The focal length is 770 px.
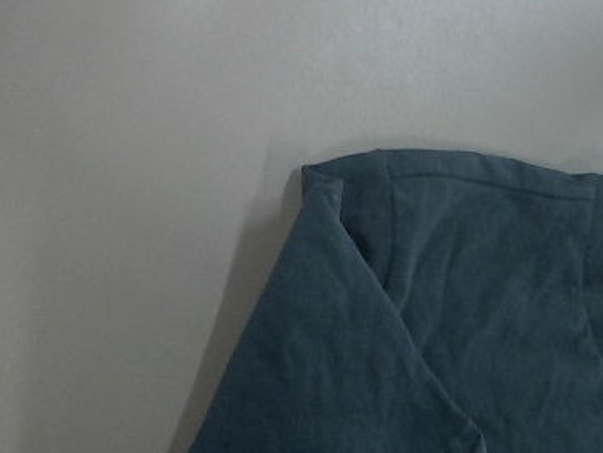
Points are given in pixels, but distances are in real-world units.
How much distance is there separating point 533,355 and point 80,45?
0.830ft

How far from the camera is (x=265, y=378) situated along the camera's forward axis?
12.35 inches

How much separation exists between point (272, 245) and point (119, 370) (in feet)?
0.268

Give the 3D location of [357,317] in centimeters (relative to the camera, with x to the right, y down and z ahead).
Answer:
(2.4, 3.8, 33.6)

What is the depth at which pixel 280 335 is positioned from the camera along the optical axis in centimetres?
31.9

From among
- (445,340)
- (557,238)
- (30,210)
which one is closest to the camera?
(30,210)

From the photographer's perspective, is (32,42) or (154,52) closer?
(32,42)

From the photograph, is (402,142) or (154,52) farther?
(402,142)

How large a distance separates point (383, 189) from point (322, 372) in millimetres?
85

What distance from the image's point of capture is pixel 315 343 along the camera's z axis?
326 mm

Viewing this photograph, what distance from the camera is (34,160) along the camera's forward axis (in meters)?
0.294

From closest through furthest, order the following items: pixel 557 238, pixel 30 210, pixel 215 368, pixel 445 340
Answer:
pixel 30 210
pixel 215 368
pixel 445 340
pixel 557 238

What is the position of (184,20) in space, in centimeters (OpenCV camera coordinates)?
(-5.0, -8.8, 32.5)

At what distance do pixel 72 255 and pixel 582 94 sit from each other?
0.278m

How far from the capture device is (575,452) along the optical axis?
15.32 inches

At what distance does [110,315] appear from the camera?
0.301 meters

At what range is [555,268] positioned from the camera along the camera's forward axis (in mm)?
393

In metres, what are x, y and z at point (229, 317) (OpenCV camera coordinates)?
(-0.030, 0.037, 0.322)

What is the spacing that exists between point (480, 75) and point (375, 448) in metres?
0.186

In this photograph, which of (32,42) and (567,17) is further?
(567,17)

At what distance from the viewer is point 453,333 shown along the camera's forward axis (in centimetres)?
36.4

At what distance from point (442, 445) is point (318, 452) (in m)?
0.066

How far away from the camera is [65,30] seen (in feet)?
0.996
